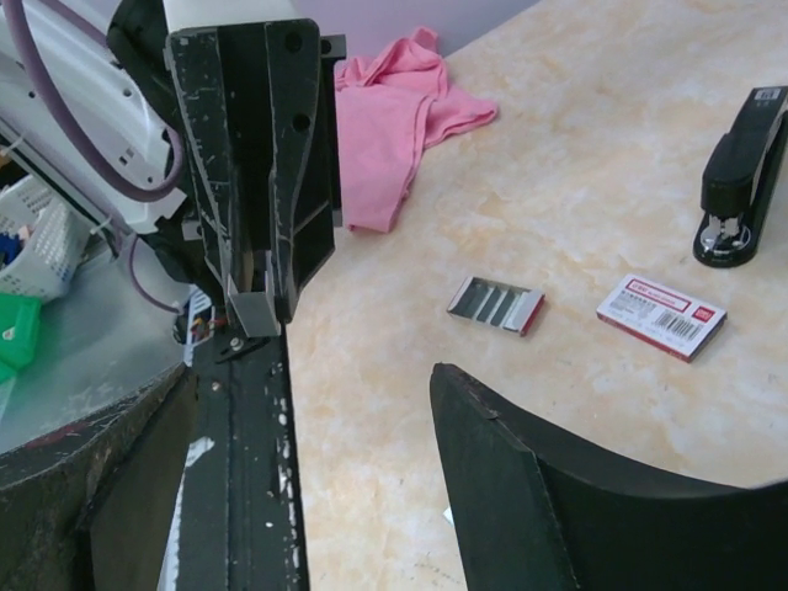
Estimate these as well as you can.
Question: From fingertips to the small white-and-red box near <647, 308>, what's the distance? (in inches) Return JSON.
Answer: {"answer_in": 12.2}

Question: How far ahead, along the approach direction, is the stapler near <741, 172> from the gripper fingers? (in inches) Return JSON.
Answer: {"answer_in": 7.4}

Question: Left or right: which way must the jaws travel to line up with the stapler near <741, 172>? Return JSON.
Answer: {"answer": "right"}

